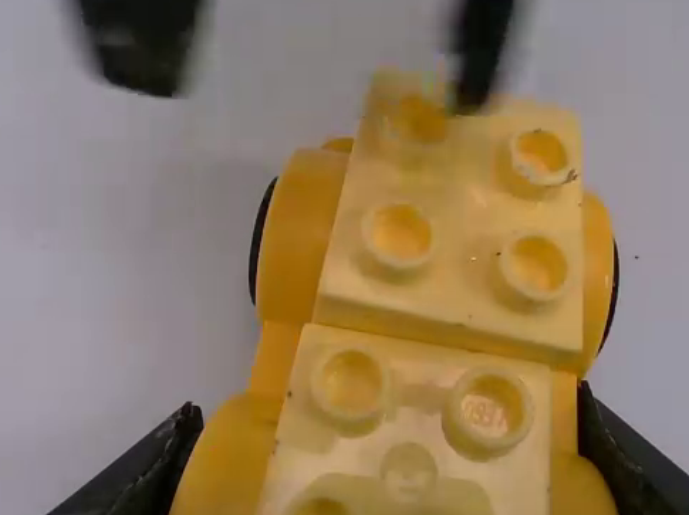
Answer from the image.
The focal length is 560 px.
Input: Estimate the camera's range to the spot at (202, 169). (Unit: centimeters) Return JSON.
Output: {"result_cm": 13.4}
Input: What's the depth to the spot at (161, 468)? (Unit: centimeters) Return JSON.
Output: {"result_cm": 7.1}
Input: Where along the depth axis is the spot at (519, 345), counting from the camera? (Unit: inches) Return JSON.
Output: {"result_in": 2.7}
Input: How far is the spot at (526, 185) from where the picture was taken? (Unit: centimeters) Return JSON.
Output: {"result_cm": 7.3}
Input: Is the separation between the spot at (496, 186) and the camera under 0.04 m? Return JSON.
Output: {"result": false}
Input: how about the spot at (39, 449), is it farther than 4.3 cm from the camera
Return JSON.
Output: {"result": true}
